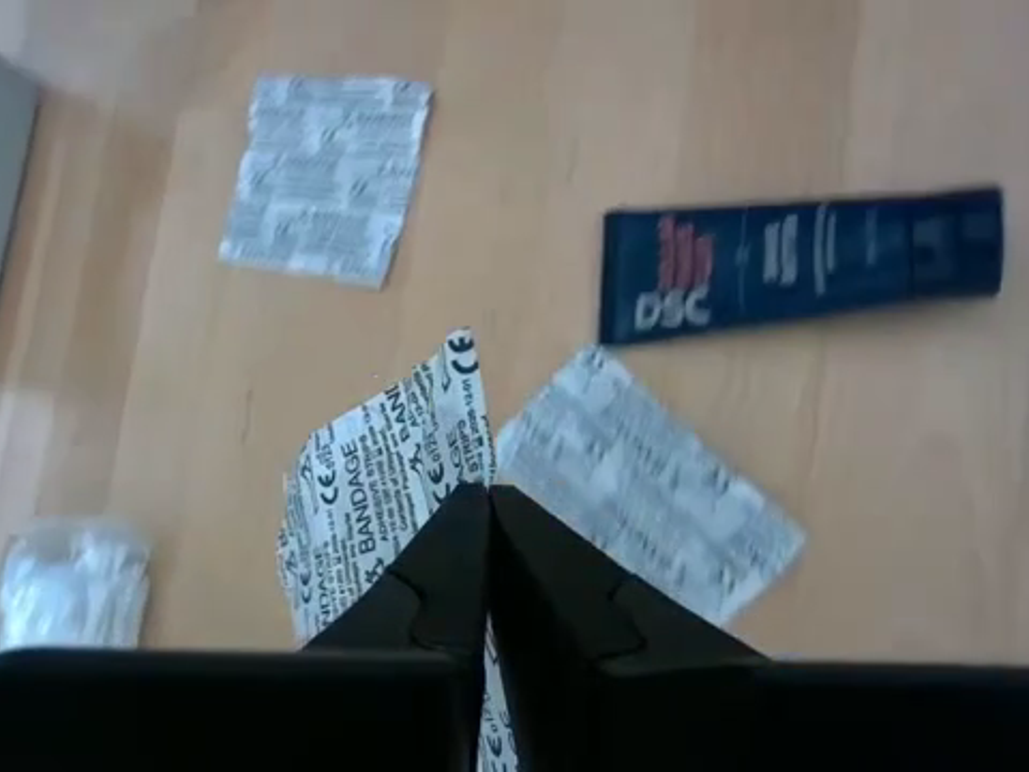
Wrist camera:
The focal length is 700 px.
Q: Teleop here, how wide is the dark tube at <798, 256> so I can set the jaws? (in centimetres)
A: 3.2 cm
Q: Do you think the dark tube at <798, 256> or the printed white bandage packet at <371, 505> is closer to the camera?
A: the printed white bandage packet
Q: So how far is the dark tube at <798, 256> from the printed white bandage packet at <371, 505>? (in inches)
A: 5.5 in
